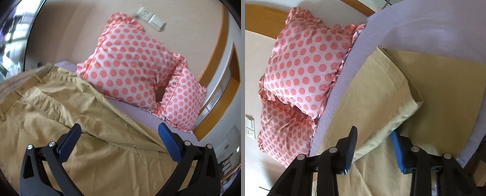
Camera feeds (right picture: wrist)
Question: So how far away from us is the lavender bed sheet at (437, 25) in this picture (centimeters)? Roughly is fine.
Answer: 11

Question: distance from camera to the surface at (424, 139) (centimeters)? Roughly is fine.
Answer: 9

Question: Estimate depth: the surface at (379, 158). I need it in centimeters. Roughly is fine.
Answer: 12

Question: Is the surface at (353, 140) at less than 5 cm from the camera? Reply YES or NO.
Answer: NO

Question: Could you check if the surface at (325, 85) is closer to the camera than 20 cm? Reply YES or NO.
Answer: NO

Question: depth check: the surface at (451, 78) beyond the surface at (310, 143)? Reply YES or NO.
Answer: NO

